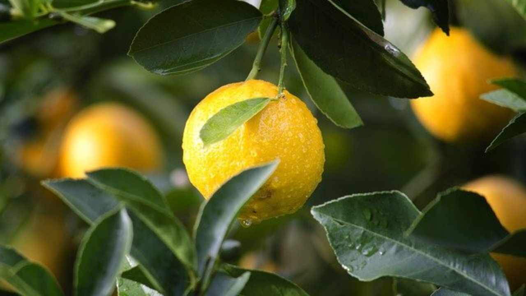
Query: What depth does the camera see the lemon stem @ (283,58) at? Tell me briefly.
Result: Estimated at 61.0 cm.
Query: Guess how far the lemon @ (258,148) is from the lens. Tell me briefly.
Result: The depth is 59.4 cm.
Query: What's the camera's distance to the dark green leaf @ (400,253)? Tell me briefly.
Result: Its depth is about 59.2 cm.
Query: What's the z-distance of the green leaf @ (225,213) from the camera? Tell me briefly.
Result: It's 54.9 cm away.
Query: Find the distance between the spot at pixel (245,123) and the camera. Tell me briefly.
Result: It's about 59.9 cm away.
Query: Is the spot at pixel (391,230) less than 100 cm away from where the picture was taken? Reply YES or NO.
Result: YES
